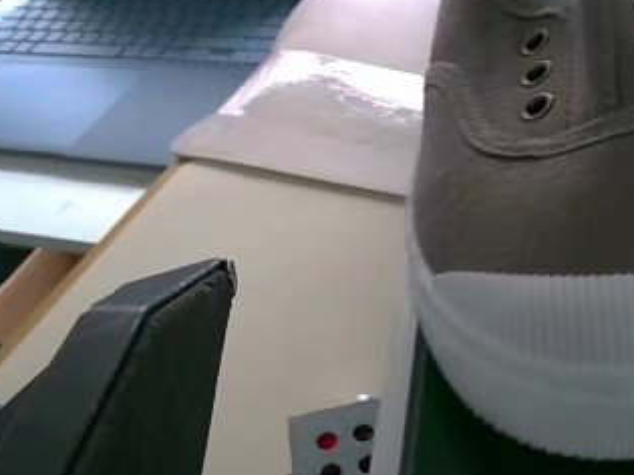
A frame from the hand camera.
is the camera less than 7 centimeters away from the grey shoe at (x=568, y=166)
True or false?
false
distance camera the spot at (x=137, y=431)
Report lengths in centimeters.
approximately 7.4 centimeters
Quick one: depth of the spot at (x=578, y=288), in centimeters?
approximately 11.9 centimeters
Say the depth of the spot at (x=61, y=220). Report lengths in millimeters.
approximately 496 millimeters
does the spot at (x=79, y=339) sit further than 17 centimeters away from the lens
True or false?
false
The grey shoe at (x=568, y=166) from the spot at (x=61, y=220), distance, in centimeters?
approximately 41.9 centimeters
